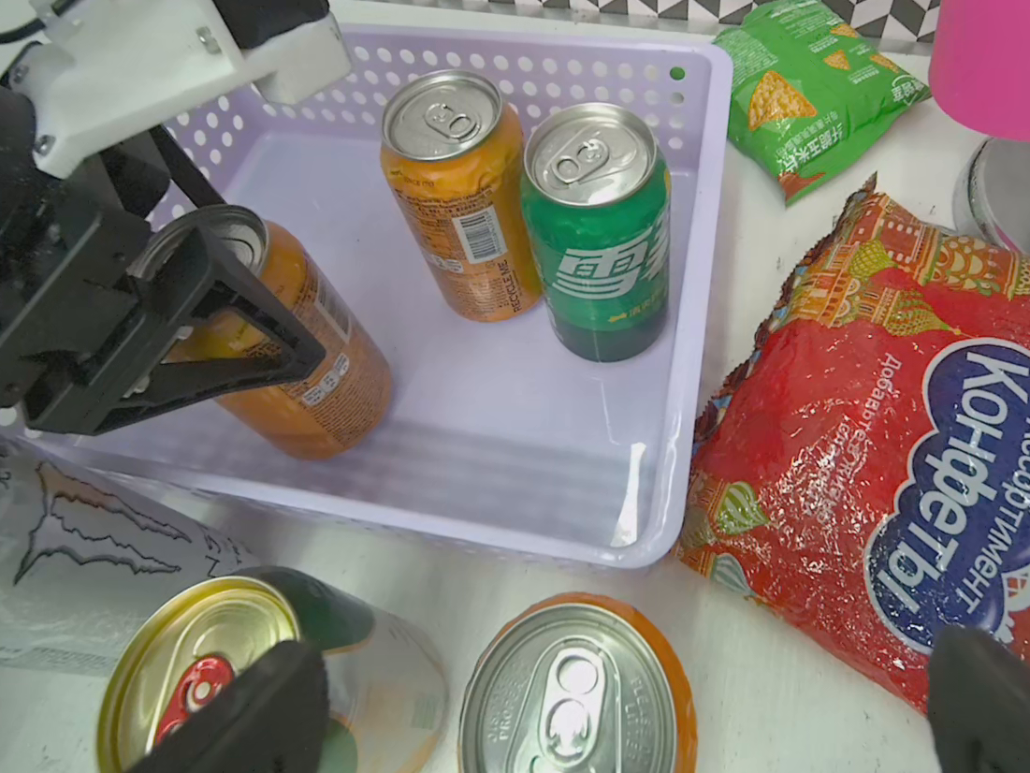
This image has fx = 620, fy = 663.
What does the green can measure lengthwise in cm? Tell me briefly.

Estimated 12.2 cm.

Is the green bag at (809,91) nearer to the camera than the red bag at (1003,470), or the other way round? Answer in a sentence.

That would be the red bag.

Tell me how wide the green can is. I need it in cm. Tell me briefly.

6.2 cm wide.

